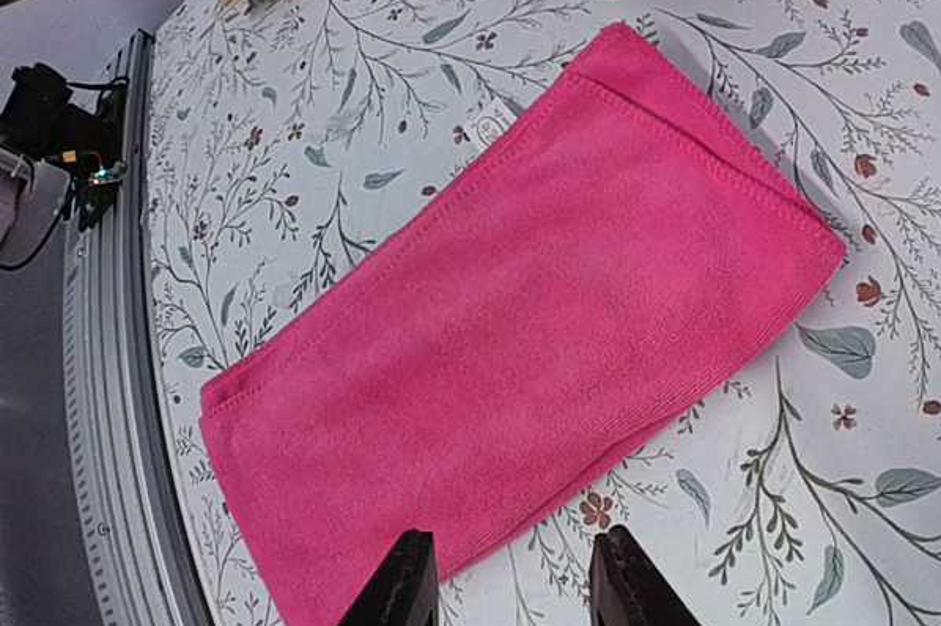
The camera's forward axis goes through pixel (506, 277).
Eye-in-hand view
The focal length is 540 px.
(1) What would the camera-frame (x right, y down, z forward) coordinates of the small white tag be, in inches, if you shifted the origin to the gripper's fingertips?
Solution: -0.3, -5.2, 6.8
